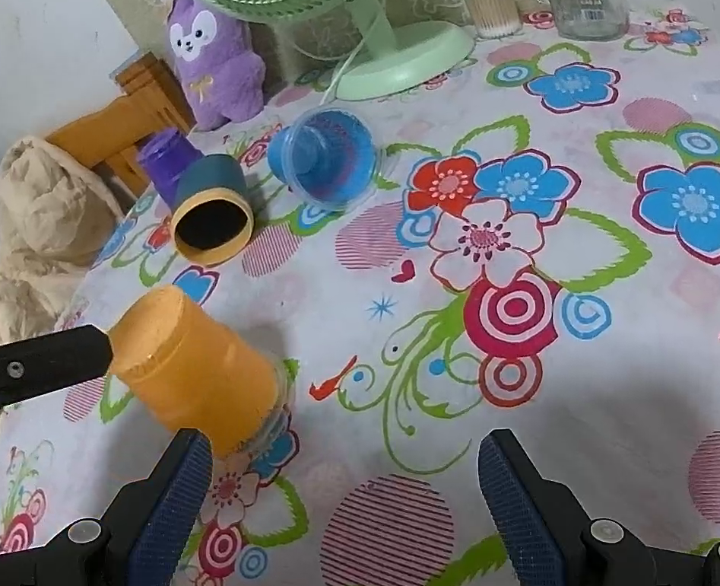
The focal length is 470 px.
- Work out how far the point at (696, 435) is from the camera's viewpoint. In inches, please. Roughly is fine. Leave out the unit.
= 6
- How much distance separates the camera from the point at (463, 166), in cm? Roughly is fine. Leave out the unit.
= 32
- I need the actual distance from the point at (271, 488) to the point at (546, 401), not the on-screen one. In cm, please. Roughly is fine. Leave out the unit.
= 14
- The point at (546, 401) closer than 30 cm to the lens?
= yes
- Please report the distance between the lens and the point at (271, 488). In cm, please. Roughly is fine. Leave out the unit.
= 21
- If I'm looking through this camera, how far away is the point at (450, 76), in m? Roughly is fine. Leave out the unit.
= 0.43
